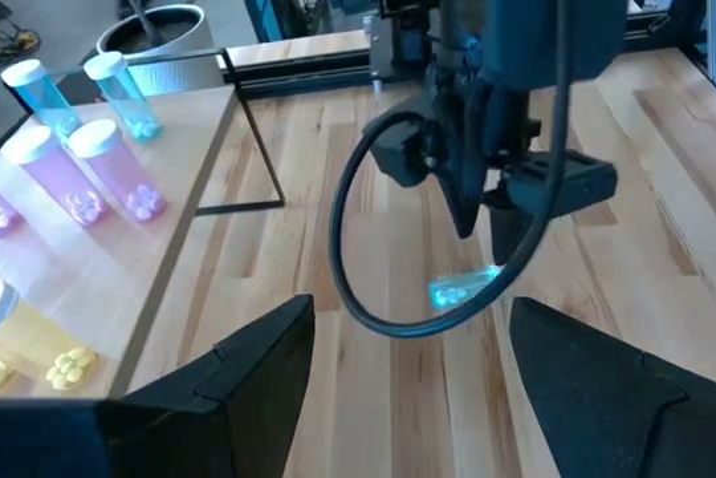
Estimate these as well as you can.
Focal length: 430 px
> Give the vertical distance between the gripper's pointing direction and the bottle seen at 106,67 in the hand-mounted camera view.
0.069 metres up
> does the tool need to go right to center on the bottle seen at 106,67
nope
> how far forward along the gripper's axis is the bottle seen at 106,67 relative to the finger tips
0.224 metres
